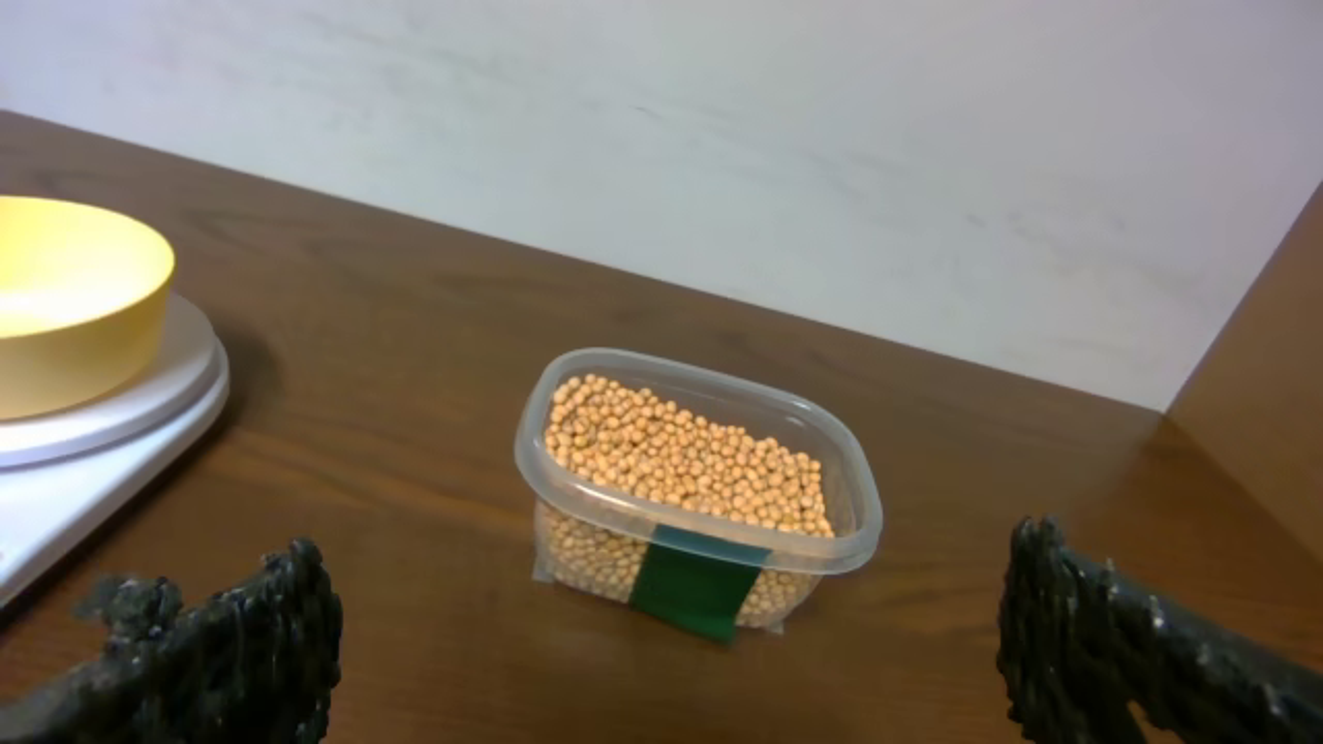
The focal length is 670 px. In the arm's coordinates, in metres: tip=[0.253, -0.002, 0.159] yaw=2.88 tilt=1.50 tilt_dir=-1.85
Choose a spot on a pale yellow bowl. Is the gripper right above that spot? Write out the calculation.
Pale yellow bowl: at (56, 292)
Going straight down, the gripper lands: below the picture
Error right in the picture ≈ -0.259 m
Error up in the picture ≈ 0.214 m
Picture right, in the arm's axes = (cos(yaw), sin(yaw)) = (cos(2.88), sin(2.88)) = (-0.966, 0.259)
Picture up, in the arm's axes = (-sin(yaw), cos(yaw)) = (-0.259, -0.966)
Move = error right · picture right + error up · picture up = -0.259 · (-0.966, 0.259) + 0.214 · (-0.259, -0.966) = (0.195, -0.274) m
Goal = tip + move = (0.253, -0.002) + (0.195, -0.274) = (0.448, -0.276) m
Length of the move = √(0.195² + (-0.274)²) = 0.336 m
Lined up (within 0.02 m)? 0.336 ≥ 0.02, so no
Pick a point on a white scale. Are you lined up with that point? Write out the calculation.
White scale: at (81, 455)
Going straight down, the gripper lands: below the picture
Error right in the picture ≈ -0.204 m
Error up in the picture ≈ 0.146 m
Picture right, in the arm's axes = (cos(yaw), sin(yaw)) = (cos(2.88), sin(2.88)) = (-0.966, 0.259)
Picture up, in the arm's axes = (-sin(yaw), cos(yaw)) = (-0.259, -0.966)
Move = error right · picture right + error up · picture up = -0.204 · (-0.966, 0.259) + 0.146 · (-0.259, -0.966) = (0.159, -0.194) m
Goal = tip + move = (0.253, -0.002) + (0.159, -0.194) = (0.412, -0.196) m
Length of the move = √(0.159² + (-0.194)²) = 0.251 m
Lined up (within 0.02 m)? 0.251 ≥ 0.02, so no
